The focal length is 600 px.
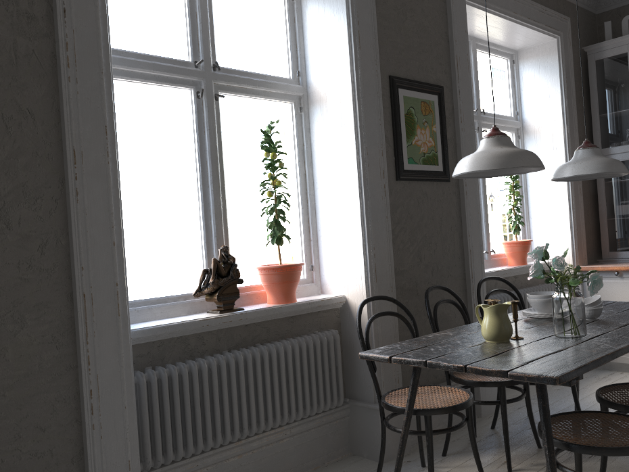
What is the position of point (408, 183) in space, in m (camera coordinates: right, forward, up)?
(0.56, 3.57, 0.31)

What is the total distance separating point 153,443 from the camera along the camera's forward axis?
2.58 m

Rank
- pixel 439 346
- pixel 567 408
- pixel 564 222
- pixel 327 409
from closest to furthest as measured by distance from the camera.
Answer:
pixel 439 346
pixel 327 409
pixel 567 408
pixel 564 222

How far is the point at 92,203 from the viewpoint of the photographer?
228 cm

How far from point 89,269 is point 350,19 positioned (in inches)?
77.1

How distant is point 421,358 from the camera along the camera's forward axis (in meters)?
2.38

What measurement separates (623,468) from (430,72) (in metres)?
2.47

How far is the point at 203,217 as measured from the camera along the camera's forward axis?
308 centimetres

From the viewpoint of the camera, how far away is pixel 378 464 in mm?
2918

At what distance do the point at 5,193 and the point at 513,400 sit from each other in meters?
2.50

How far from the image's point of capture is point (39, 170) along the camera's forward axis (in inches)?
86.1

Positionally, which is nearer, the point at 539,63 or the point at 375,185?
the point at 375,185

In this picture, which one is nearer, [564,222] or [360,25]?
[360,25]

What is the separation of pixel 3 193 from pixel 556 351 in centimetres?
212

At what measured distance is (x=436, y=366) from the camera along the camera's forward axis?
2.29 m

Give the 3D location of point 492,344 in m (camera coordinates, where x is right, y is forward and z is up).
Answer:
(0.76, 2.54, -0.47)

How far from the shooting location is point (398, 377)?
3.36 meters

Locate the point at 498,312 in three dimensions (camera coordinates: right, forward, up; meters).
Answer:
(0.79, 2.57, -0.33)

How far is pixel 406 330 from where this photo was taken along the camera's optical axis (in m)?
3.48

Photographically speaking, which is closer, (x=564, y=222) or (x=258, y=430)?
(x=258, y=430)

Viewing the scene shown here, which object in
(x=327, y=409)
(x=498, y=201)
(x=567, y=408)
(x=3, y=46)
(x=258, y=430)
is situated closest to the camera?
(x=3, y=46)

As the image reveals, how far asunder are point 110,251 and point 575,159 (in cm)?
230

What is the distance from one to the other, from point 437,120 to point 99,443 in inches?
105
